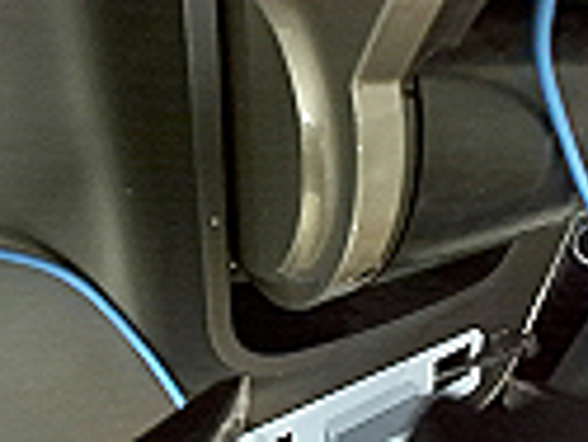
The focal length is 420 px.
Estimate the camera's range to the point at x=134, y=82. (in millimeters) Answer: about 158 mm
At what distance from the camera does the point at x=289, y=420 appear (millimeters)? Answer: about 241 mm
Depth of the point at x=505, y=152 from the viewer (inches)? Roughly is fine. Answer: about 5 in
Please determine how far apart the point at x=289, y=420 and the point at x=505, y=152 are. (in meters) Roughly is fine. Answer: about 0.19 m
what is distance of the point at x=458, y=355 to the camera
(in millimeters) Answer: about 313 mm
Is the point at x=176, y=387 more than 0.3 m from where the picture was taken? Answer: no
